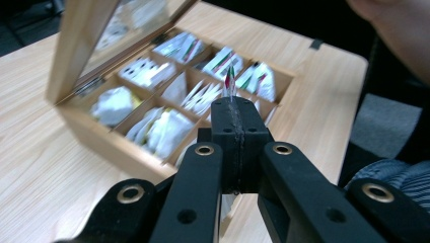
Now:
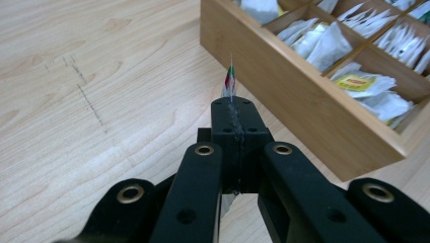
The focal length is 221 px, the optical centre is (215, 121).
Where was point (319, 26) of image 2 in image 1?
[165, 114]
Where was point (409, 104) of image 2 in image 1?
hidden
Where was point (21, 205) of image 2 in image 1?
out of view
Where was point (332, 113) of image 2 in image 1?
hidden
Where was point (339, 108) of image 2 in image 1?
hidden
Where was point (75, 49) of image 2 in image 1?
out of view
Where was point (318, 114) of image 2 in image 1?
hidden
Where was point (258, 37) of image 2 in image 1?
[108, 142]
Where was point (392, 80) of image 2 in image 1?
hidden
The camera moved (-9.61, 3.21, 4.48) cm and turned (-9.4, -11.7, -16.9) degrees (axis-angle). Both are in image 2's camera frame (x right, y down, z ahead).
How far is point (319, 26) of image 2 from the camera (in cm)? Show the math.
In image 1: (165, 114)
Lens distortion: small
With the camera's turn undone = (165, 114) rotated by (9.4, 11.7, 16.9) degrees = (219, 70)
Shift in x = 219 - 319 = -100 px
Pixels from centre = 219 - 215 = 4 px
Depth = (focal length · move right - pixels from centre · move ahead) / shift = (221 · (-9.61) - 4 · 4.48) / (-100) = (-2123.81 - 17.92) / (-100) = -2141.73 / (-100) = 21.4 cm
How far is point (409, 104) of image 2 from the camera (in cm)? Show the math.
In image 1: hidden, so can't triangulate
Depth by eye ≈ 18.7 cm
